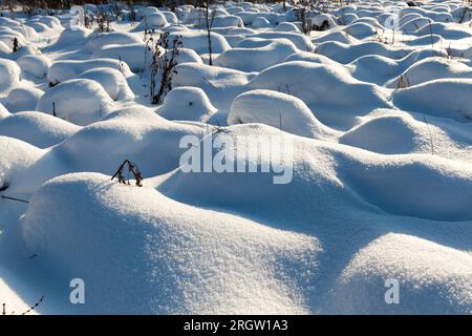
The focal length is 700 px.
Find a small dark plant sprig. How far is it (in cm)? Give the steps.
Location: (164, 66)
Edges: (156, 103), (168, 33)
Size in the image = √((168 - 156)² + (103 - 33)²) = 71 px
Physical size ≈ 42.1 cm
Distance = focal length × physical size / size in the image = 700 × 42.1 / 71 = 415.1 cm
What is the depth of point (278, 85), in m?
3.766
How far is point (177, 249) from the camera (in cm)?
221.8
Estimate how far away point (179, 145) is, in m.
2.927
